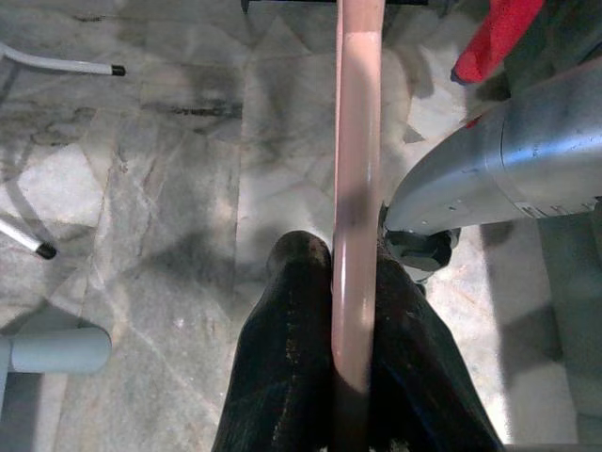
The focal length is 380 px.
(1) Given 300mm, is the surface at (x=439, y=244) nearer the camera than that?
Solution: no
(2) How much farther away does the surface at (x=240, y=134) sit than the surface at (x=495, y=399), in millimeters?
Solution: by 201mm
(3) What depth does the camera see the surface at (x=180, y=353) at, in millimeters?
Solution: About 739mm.
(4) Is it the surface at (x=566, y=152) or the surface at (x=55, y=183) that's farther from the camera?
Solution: Farther: the surface at (x=55, y=183)
